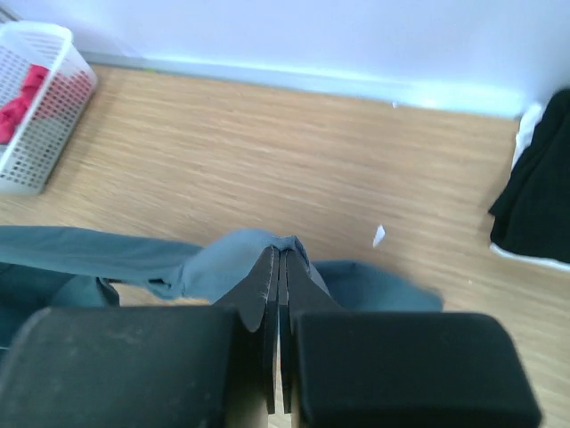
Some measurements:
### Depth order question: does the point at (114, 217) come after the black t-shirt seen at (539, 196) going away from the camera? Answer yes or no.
Yes

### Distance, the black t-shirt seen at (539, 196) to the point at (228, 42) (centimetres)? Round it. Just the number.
49

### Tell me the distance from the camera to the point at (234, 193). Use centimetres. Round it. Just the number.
54

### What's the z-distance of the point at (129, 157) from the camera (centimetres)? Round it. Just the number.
64

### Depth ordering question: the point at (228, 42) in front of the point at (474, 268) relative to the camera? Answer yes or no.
No

